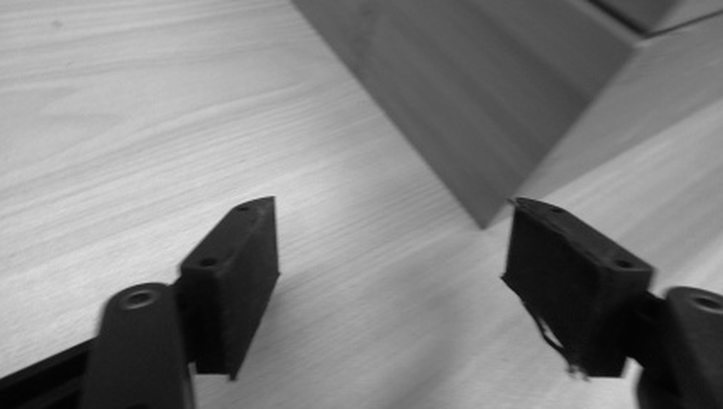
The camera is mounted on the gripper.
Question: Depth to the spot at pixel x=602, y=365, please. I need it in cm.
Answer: 7.0

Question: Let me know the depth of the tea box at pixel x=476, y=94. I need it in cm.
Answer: 11.2

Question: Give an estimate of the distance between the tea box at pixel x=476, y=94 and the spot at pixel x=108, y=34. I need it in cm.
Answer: 16.0

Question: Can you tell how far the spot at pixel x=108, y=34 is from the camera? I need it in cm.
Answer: 16.2

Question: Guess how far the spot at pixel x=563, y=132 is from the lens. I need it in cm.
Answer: 9.2

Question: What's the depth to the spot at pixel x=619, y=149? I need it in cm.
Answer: 15.3

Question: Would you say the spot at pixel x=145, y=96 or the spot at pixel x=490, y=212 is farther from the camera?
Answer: spot at pixel x=145, y=96

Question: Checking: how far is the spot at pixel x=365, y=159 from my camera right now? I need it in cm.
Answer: 14.4

